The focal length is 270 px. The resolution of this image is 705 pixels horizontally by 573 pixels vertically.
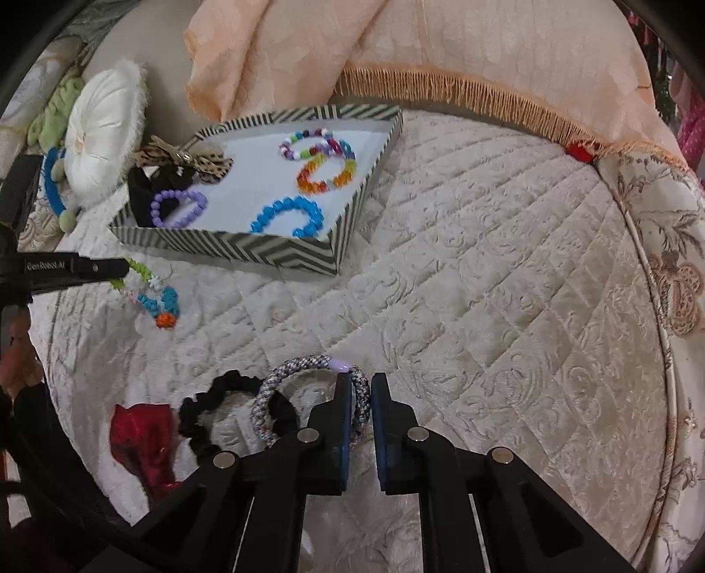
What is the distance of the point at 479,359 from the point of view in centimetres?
14.1

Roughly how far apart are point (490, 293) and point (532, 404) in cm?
7.5

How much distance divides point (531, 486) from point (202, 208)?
0.328m

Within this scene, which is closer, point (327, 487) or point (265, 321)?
point (327, 487)

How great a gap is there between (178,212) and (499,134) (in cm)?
42.1

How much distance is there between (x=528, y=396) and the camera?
0.125 meters

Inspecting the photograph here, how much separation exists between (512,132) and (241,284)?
0.398 meters

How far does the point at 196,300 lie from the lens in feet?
0.620

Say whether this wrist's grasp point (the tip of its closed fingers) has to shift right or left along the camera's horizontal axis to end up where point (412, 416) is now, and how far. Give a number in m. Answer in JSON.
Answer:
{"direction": "right", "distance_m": 0.020}

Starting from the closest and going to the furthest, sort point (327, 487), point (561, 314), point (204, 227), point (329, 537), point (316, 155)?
point (327, 487) → point (329, 537) → point (561, 314) → point (204, 227) → point (316, 155)

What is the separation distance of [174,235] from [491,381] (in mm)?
260

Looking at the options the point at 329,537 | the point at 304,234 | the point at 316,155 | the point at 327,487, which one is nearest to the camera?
the point at 327,487

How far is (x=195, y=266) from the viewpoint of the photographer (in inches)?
8.21

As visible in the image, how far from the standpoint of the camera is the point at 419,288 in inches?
6.64

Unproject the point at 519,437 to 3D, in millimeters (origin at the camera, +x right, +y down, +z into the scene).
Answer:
(89, 67, 115)

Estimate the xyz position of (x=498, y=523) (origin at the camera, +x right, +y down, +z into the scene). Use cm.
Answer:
(3.7, 5.5, 4.7)

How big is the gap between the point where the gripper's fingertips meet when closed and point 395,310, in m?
0.056

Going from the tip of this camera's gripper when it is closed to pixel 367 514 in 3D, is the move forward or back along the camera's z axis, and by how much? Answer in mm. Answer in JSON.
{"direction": "back", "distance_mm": 21}

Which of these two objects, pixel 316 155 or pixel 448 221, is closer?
pixel 448 221

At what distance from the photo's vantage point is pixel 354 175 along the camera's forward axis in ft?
0.762

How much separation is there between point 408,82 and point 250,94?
10.66 inches

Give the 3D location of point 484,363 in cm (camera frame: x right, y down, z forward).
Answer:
(7.3, 2.9, 13.9)

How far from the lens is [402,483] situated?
0.066 m

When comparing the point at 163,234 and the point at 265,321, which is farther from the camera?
the point at 163,234

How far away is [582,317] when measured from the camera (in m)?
0.142

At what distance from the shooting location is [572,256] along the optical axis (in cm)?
16.7

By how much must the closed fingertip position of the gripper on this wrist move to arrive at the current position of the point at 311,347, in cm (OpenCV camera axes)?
(-2.6, -1.6, 2.9)
